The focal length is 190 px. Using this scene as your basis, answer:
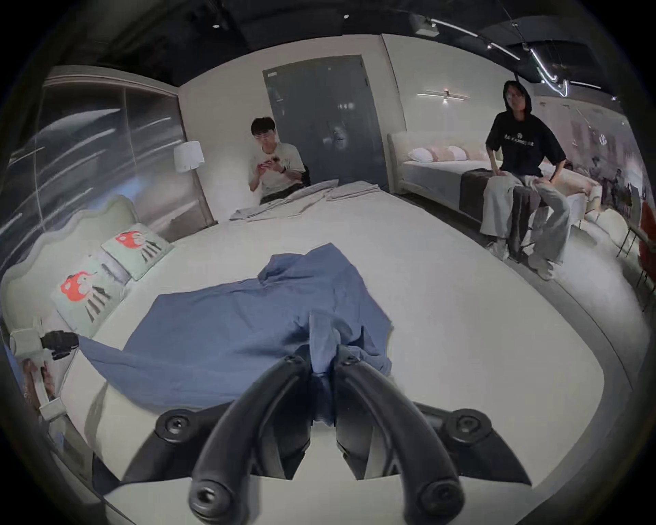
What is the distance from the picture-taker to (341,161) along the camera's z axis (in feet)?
8.478

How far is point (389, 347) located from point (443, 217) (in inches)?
75.47

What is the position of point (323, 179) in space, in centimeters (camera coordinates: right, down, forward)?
(-6.4, -123.4, 269.0)

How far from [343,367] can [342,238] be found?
0.500 meters

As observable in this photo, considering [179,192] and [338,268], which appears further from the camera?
[179,192]

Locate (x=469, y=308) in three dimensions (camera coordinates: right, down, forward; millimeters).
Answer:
(228, 73, 253)

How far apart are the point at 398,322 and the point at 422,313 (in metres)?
0.043

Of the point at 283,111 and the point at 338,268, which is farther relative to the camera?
the point at 283,111

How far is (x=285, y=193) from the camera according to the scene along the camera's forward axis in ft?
5.050

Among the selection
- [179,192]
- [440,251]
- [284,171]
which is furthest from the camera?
[179,192]

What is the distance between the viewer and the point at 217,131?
208.1 centimetres

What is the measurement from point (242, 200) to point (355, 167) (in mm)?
1765

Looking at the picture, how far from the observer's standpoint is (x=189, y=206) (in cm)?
209.0

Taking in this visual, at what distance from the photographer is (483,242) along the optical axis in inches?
46.38

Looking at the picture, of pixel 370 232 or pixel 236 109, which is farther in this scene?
pixel 236 109

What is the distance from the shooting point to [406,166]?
7.532 feet

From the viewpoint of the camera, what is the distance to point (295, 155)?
1.460m

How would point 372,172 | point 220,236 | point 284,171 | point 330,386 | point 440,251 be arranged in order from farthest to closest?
point 372,172, point 284,171, point 220,236, point 440,251, point 330,386

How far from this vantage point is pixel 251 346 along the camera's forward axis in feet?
0.907

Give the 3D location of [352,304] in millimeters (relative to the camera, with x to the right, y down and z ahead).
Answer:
(41, 69, 319)

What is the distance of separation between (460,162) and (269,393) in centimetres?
270.3

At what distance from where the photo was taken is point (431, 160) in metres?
2.030

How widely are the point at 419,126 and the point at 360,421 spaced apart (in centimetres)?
345.4
